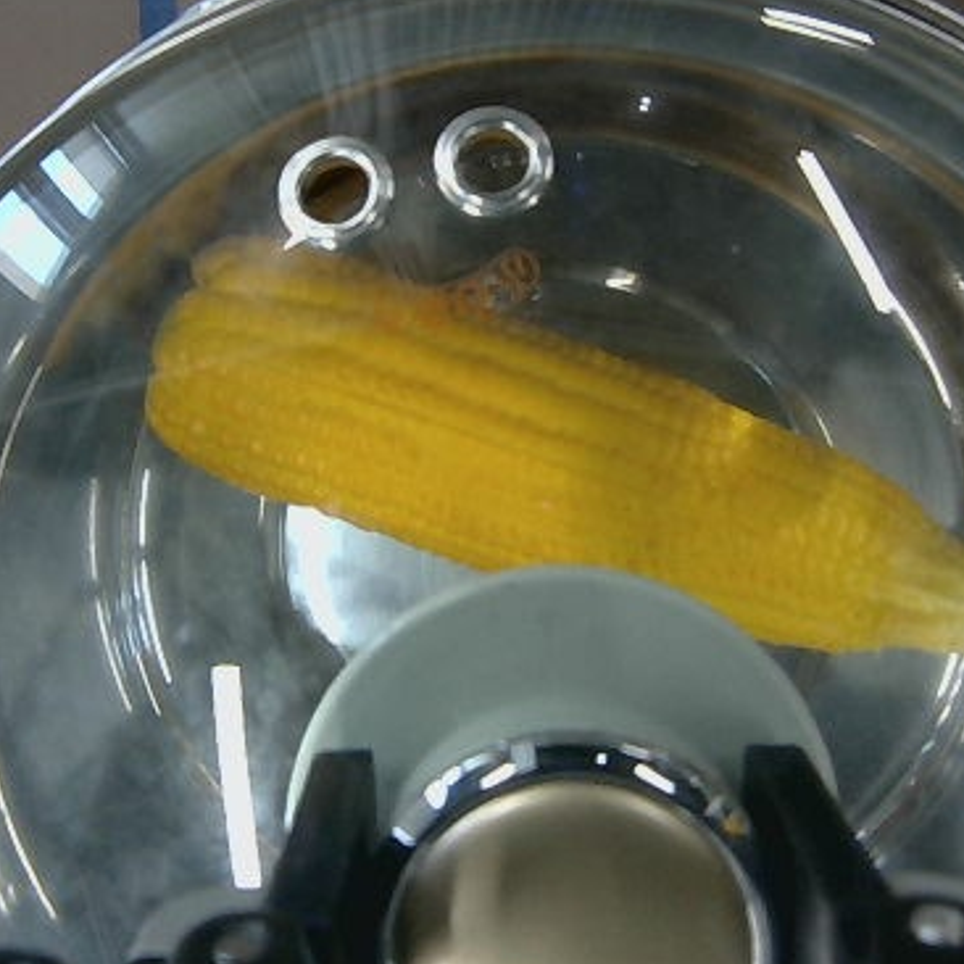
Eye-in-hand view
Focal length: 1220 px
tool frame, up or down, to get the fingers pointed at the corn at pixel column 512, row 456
up
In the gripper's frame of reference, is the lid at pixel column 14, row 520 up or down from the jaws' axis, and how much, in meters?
0.024 meters up
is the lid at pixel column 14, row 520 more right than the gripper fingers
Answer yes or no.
no
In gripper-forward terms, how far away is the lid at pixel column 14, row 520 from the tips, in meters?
approx. 0.068 meters
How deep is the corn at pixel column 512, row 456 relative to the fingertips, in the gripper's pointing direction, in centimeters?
approx. 6.9 centimeters
